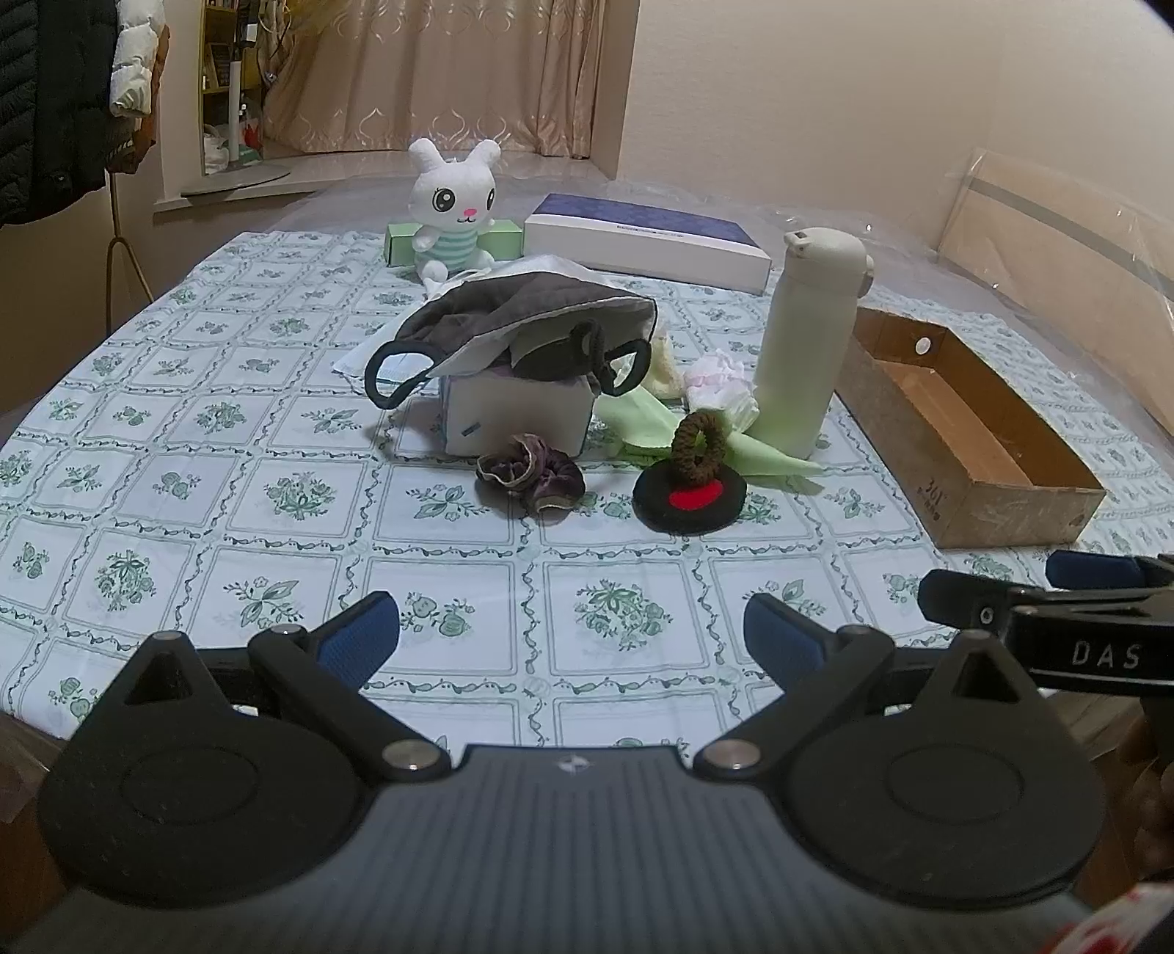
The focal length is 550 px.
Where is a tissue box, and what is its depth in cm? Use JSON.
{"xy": [491, 405], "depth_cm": 34.6}
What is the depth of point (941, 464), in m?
0.341
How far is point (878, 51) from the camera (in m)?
1.110
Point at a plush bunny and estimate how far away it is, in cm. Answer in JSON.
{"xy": [450, 200], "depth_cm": 57.4}
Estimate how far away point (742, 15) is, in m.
1.079
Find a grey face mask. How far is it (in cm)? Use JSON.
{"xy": [556, 326], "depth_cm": 31.4}
